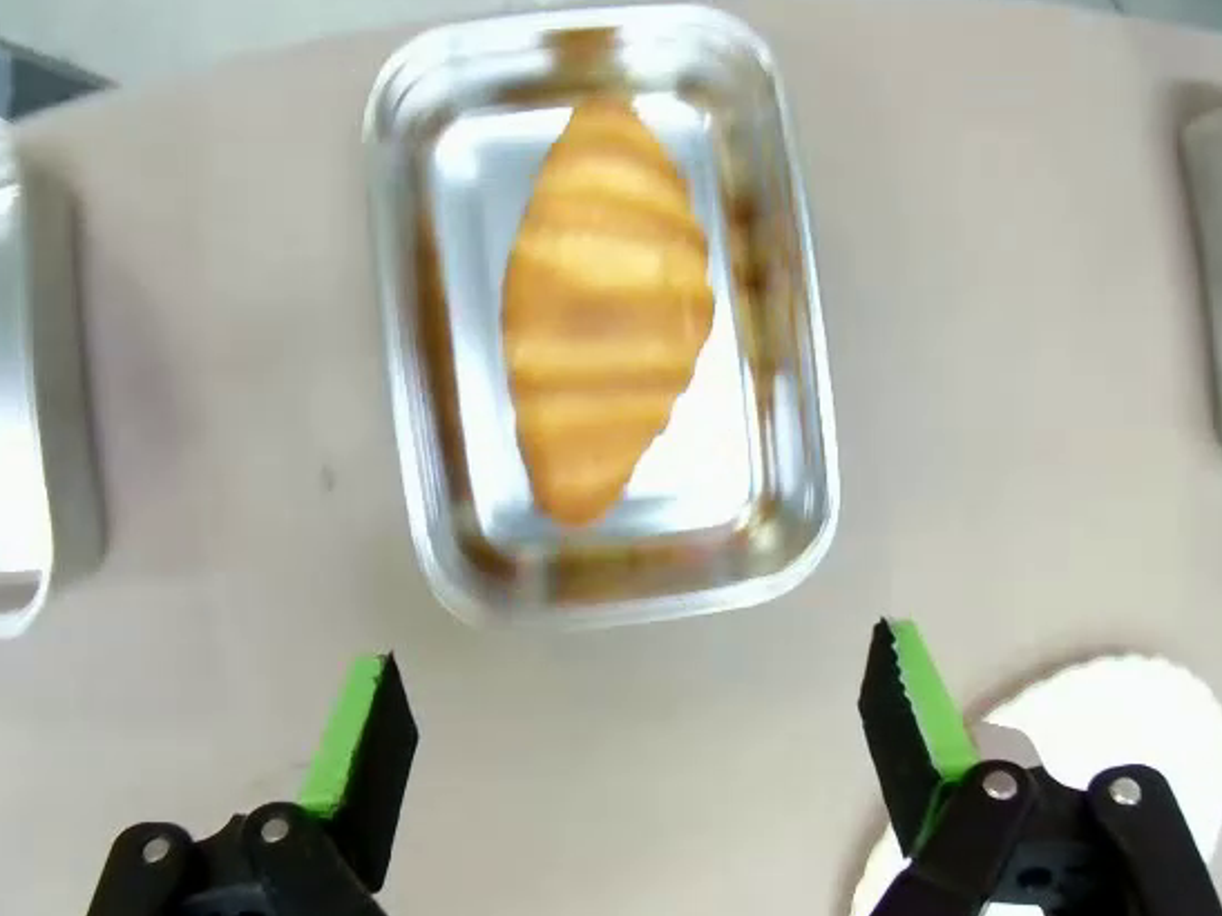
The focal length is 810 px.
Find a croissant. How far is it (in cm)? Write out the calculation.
Location: (608, 336)
Endpoints: (503, 303), (713, 303)
Apparent size = 713 - 503 = 210 px
True size ~ 6.5 cm
Distance from the camera = focal length * true size / apparent size = 810 * 6.5 / 210 = 25.1 cm
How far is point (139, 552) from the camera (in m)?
0.288
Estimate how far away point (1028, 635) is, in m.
0.299
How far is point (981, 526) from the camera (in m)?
0.295
